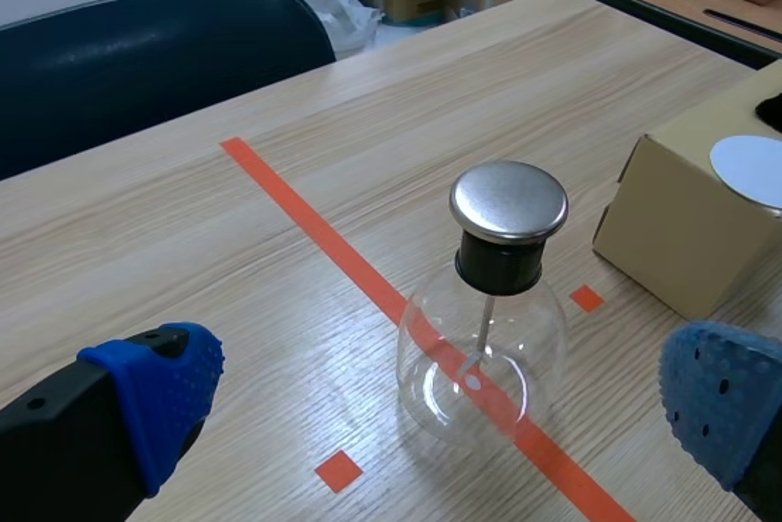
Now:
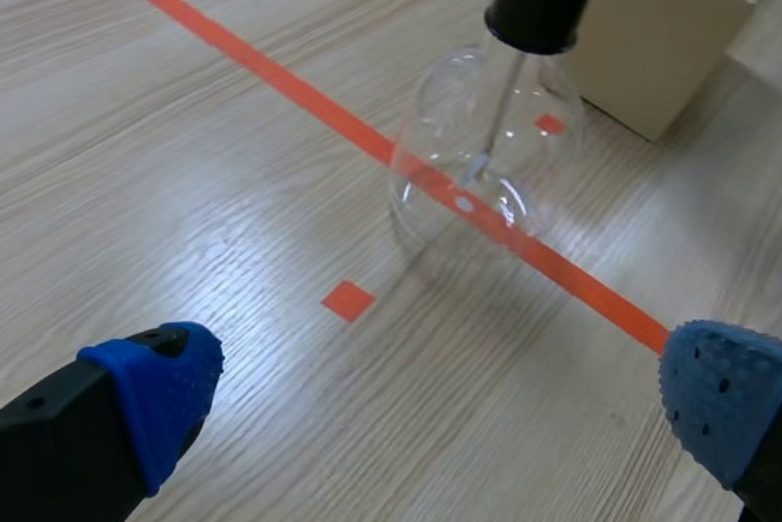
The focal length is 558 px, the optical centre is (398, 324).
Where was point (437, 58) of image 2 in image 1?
hidden
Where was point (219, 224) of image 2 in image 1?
[251, 384]
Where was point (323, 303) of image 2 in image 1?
[316, 471]
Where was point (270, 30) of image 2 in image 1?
[341, 200]
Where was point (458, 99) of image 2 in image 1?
[438, 316]
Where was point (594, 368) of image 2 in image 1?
out of view
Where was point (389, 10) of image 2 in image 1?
[453, 179]
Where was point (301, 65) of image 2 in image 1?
[359, 234]
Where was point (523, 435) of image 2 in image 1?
out of view
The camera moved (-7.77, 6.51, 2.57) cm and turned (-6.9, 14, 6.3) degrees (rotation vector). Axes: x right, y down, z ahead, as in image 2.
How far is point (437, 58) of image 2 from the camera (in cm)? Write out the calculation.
Match in image 1: hidden, so can't triangulate
Depth by eye ≈ 41.0 cm
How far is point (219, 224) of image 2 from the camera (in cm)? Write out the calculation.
Match in image 1: (251, 384)
Lens distortion: small
Corrected for the turn = (251, 384) rotated by (6.9, -14, -6.3) degrees = (99, 344)
Disparity in x = 99 - 219 = -120 px
Pixels from centre = 99 - 398 = -299 px
Depth = (focal length × move right - pixels from centre × move ahead) / disparity = (558 × (-7.77) - (-299) × 2.57) / (-120) = (-4335.66 - (-768.43)) / (-120) = -3567.23 / (-120) = 29.7 cm
